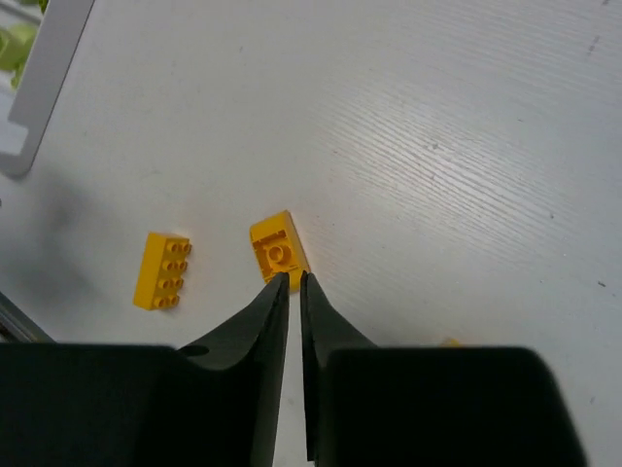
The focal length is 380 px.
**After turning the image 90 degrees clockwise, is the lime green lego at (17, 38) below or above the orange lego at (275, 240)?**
above

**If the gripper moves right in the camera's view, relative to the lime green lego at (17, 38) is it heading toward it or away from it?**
away from it

